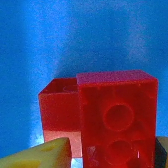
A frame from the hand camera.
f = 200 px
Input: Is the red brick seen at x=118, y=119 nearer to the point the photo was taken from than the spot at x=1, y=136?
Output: yes
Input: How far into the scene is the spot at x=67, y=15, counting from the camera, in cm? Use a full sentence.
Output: The z-distance from the camera to the spot at x=67, y=15 is 11.8 centimetres.
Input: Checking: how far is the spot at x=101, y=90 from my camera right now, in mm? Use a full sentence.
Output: The range from the camera to the spot at x=101, y=90 is 77 millimetres.
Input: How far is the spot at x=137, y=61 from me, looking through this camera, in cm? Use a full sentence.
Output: Relative to the camera, the spot at x=137, y=61 sits at a depth of 12.2 centimetres.
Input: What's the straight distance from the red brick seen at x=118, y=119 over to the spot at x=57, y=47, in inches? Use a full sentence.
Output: The straight-line distance between the red brick seen at x=118, y=119 and the spot at x=57, y=47 is 2.6 inches.
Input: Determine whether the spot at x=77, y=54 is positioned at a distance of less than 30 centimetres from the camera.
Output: yes
